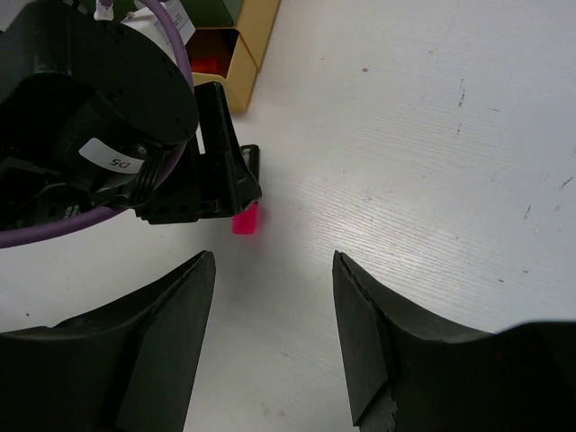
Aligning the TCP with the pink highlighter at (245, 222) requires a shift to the left.
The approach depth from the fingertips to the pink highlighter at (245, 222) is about 15.6 cm.
